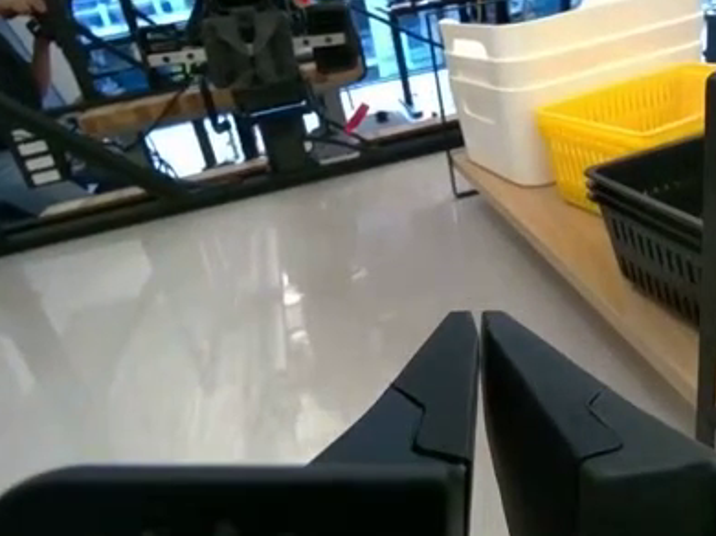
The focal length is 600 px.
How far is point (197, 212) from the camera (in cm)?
66.8
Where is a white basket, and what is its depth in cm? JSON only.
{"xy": [511, 72], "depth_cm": 44.6}
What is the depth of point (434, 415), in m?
0.066
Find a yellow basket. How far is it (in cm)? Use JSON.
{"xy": [641, 114], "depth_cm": 48.1}
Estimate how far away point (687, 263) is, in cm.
27.0
